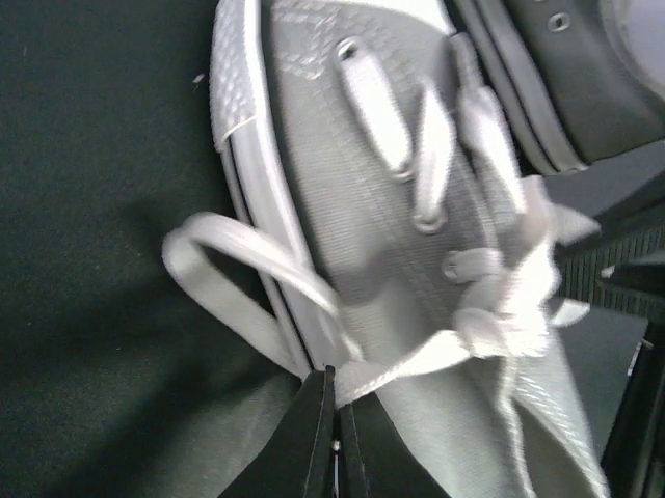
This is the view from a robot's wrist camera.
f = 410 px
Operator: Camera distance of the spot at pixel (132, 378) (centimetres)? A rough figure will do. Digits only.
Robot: 10
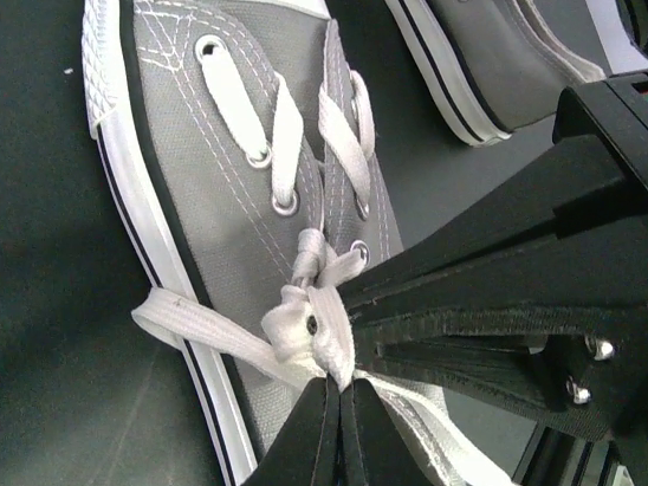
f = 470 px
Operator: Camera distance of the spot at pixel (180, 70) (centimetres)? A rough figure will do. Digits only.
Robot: 13
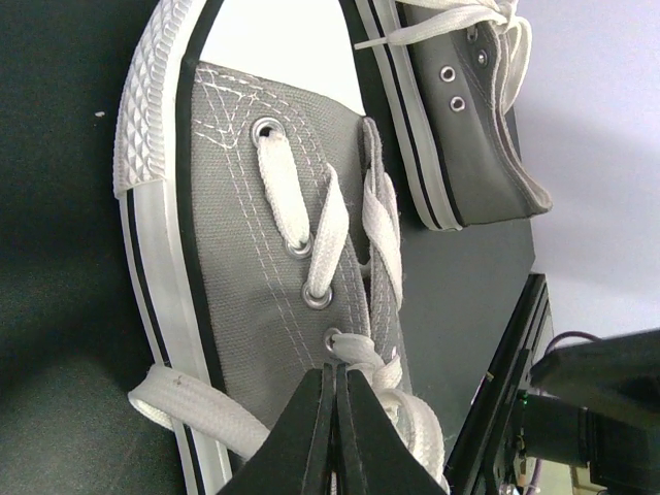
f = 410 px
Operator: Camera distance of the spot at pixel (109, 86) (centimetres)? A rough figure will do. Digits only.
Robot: 12
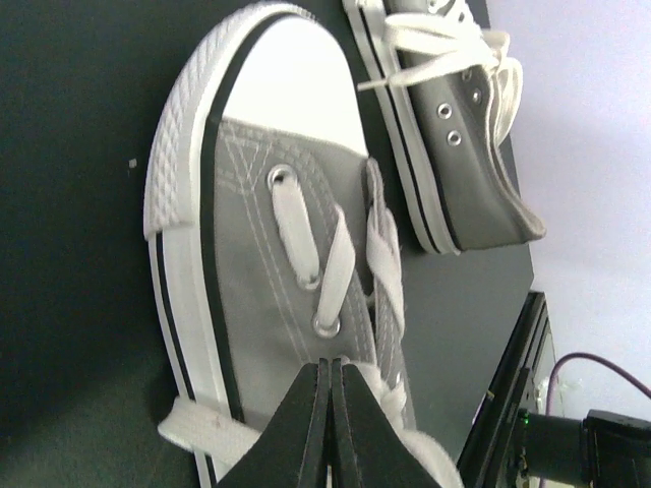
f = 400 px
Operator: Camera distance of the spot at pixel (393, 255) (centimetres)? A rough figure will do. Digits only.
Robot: 14
